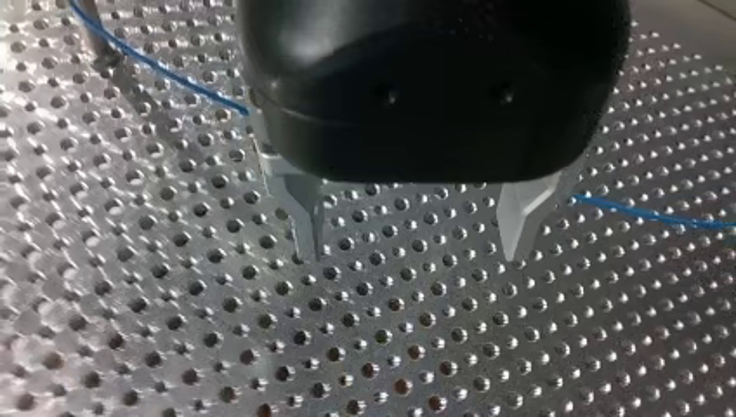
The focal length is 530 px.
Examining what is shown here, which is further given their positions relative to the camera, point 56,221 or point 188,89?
point 188,89

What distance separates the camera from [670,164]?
0.385 metres

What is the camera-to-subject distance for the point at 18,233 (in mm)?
270

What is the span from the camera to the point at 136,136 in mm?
304

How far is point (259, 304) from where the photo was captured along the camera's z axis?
11.13 inches

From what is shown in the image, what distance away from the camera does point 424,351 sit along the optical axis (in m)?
0.291

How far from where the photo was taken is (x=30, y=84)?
0.302 meters

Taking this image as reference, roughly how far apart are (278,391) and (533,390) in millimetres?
142

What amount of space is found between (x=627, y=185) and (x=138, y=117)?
321mm

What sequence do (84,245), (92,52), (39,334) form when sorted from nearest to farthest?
(39,334) < (84,245) < (92,52)

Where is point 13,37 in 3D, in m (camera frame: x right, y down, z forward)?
(-0.213, -0.111, 0.310)

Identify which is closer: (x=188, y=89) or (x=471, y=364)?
(x=471, y=364)

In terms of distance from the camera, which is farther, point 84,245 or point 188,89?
point 188,89

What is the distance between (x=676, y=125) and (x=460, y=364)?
0.851ft

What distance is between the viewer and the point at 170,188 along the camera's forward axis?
0.973 ft

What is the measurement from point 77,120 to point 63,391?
0.148m

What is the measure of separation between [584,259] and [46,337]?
30.4 cm

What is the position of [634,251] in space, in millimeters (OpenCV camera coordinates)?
(171, 17, 347)

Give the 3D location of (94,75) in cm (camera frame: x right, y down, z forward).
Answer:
(-16.5, -8.8, 31.2)

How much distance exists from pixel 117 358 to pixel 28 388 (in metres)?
0.039

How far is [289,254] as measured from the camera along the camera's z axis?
0.973 feet

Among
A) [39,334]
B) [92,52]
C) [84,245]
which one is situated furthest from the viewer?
[92,52]

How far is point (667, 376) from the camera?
1.037ft
